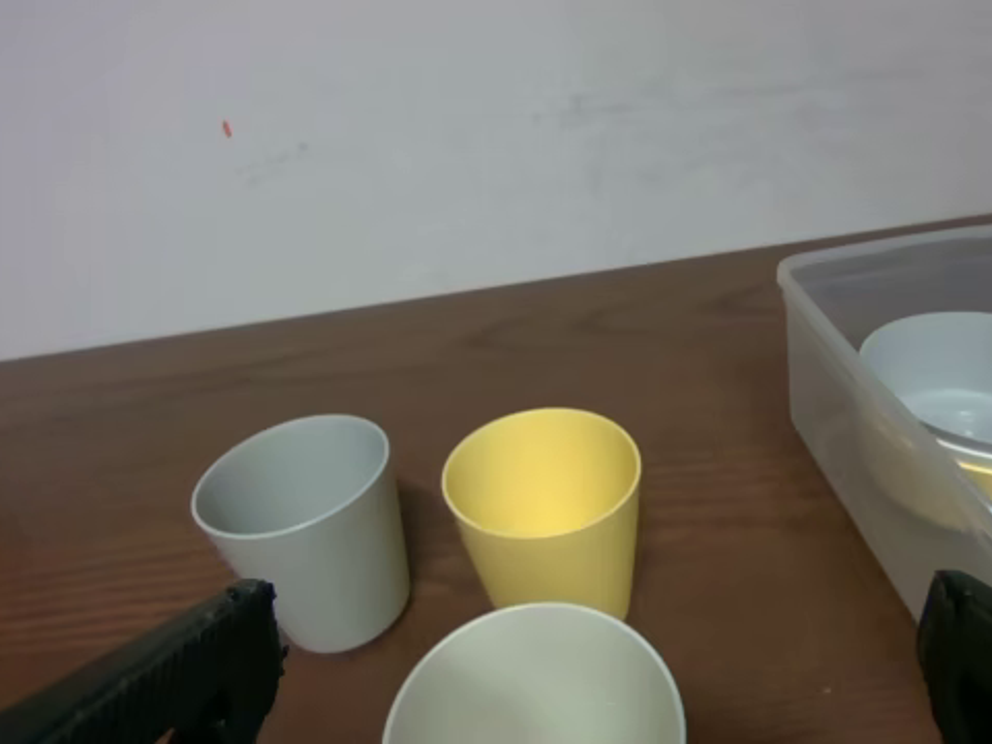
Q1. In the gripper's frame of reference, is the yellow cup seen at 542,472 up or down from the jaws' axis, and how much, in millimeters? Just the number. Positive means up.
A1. -99

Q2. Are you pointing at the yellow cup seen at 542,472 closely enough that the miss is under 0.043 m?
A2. no

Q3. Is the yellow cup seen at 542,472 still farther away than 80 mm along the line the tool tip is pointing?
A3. yes

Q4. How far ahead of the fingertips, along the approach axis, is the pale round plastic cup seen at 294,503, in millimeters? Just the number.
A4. 178

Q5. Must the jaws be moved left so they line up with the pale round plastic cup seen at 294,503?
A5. yes

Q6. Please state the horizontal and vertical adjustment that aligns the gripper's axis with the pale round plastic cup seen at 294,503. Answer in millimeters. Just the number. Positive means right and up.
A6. (-133, -116)

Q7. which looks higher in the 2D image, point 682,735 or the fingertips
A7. the fingertips

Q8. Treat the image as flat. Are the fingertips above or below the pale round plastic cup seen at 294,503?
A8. below

